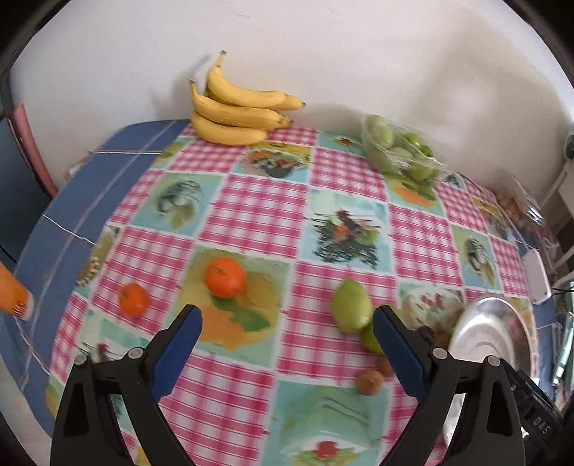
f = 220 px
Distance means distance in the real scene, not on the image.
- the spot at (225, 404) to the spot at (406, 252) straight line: 28 cm.
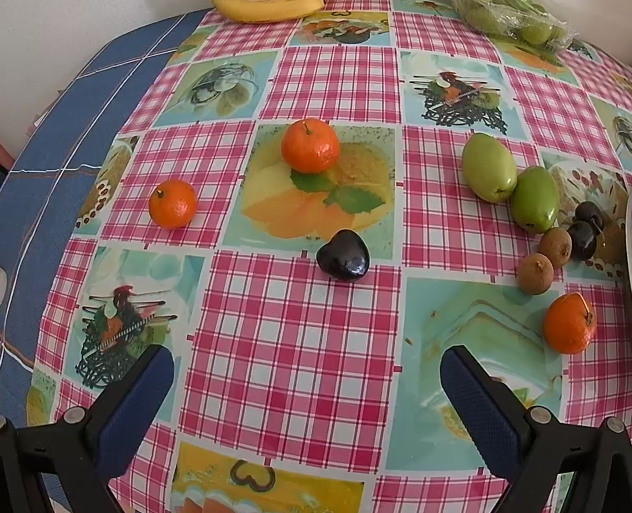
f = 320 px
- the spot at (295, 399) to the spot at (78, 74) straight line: 68 cm.
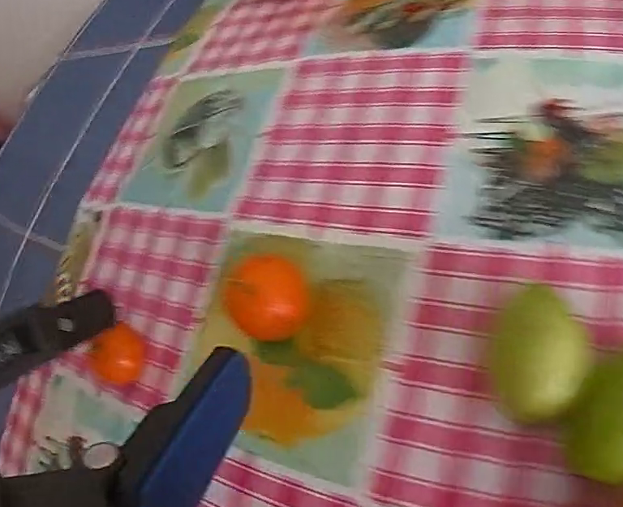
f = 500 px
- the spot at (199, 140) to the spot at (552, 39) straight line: 25 cm.
